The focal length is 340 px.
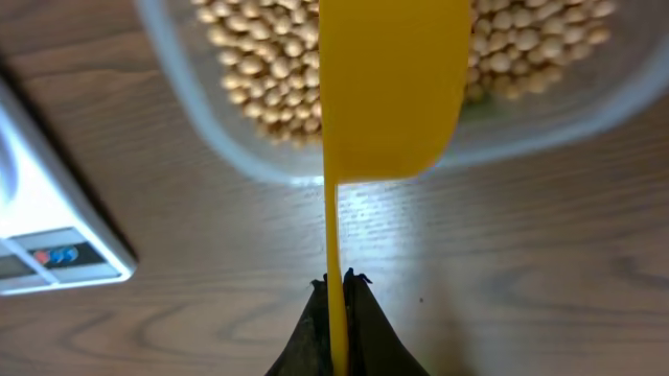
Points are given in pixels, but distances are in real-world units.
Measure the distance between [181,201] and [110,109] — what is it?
0.240 ft

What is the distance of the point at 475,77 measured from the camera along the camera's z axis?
0.427 ft

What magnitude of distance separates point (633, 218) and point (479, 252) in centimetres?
8.8

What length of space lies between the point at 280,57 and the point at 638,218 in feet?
0.73

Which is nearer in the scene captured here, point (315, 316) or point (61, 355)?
point (315, 316)

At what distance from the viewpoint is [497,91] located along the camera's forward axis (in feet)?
0.43

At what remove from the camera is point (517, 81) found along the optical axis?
0.416ft

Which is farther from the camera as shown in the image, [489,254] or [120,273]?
[120,273]

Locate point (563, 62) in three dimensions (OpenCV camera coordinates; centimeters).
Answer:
(8.4, -4.5, 12.1)

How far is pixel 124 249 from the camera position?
0.867 ft

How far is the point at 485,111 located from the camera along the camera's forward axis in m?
0.13

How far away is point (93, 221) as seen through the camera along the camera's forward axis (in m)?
0.24

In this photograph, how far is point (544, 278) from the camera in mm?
229

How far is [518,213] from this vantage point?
20.7 centimetres

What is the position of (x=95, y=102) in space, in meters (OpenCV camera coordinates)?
(-0.147, -0.052, 0.210)

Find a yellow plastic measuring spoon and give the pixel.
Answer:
[392,85]

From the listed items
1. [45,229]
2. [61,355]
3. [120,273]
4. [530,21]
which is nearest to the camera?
[530,21]

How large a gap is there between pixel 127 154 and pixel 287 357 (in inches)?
8.60
